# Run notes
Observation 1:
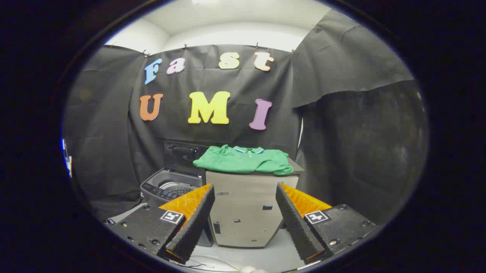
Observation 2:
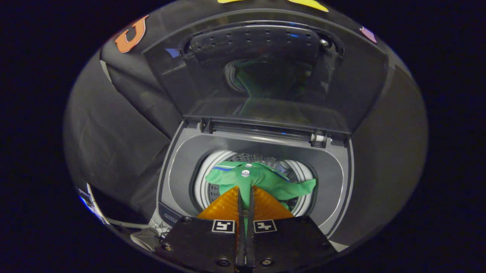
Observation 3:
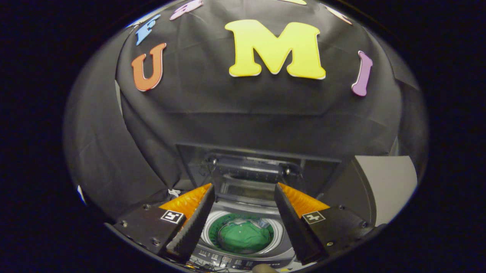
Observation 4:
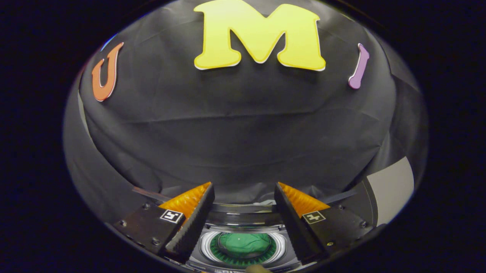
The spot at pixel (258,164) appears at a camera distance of 57.8 centimetres.
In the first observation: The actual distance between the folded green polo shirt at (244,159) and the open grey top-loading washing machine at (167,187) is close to 61.6 centimetres.
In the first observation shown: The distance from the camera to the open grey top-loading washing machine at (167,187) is 65.1 centimetres.
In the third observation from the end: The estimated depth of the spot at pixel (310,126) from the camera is 19.4 centimetres.
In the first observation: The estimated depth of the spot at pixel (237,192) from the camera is 44.9 centimetres.
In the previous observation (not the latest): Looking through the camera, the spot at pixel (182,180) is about 97.2 centimetres away.
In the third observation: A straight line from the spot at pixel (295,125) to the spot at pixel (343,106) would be 26.9 centimetres long.
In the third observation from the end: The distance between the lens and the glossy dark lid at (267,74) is 14.0 centimetres.
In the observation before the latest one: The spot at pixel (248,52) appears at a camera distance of 35.2 centimetres.
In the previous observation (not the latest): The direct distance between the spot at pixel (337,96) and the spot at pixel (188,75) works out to 65.3 centimetres.
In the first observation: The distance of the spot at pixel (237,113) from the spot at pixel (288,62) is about 80.4 centimetres.
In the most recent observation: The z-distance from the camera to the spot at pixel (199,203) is 9.6 centimetres.
